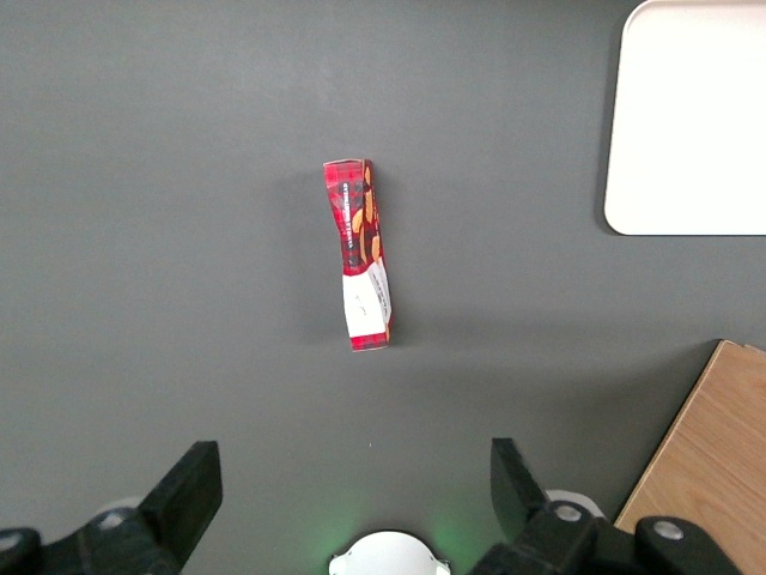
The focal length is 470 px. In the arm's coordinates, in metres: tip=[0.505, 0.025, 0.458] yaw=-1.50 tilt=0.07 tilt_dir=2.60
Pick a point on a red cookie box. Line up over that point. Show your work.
Red cookie box: at (363, 255)
Spot straight below the gripper: (388, 257)
Gap right in the picture ≈ -0.025 m
Gap up in the picture ≈ 0.015 m
Picture right, in the arm's axes = (cos(yaw), sin(yaw)) = (cos(-1.50), sin(-1.50)) = (0.071, -0.997)
Picture up, in the arm's axes = (-sin(yaw), cos(yaw)) = (0.997, 0.071)
Move = gap right × picture right + gap up × picture up = -0.025 × (0.071, -0.997) + 0.015 × (0.997, 0.071) = (0.013, 0.026) m
New position = tip + move = (0.505, 0.025) + (0.013, 0.026) = (0.518, 0.051) m
Distance to move = √(0.013² + 0.026²) = 0.029 m
Already lined up (within 0.02 m)? 0.029 ≥ 0.02, so no
